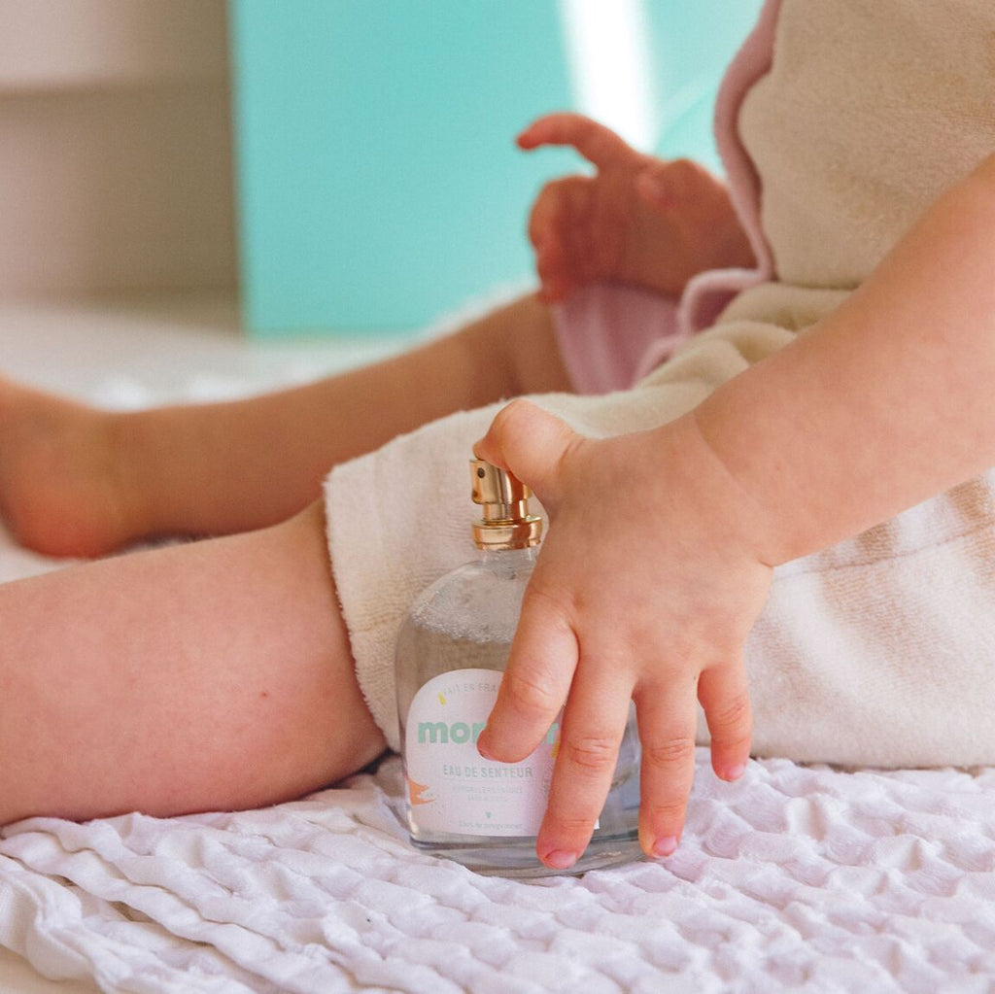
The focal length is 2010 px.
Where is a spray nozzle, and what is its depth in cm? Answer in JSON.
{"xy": [502, 509], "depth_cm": 50.7}
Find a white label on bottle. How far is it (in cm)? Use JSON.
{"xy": [463, 770], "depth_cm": 50.4}
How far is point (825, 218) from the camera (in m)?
0.624
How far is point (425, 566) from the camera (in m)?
0.563
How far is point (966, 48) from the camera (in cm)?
57.8
